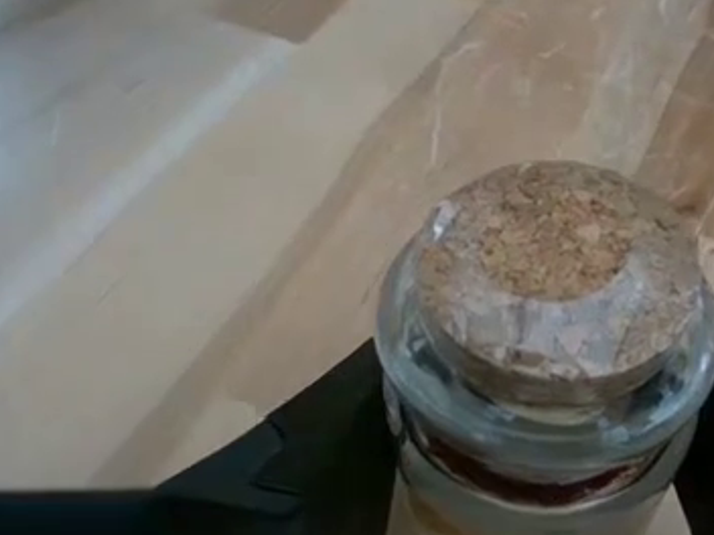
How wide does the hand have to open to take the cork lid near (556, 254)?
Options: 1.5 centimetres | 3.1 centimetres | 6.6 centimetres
3.1 centimetres
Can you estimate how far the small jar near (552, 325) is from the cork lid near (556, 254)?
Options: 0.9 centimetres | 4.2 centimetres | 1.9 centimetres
0.9 centimetres
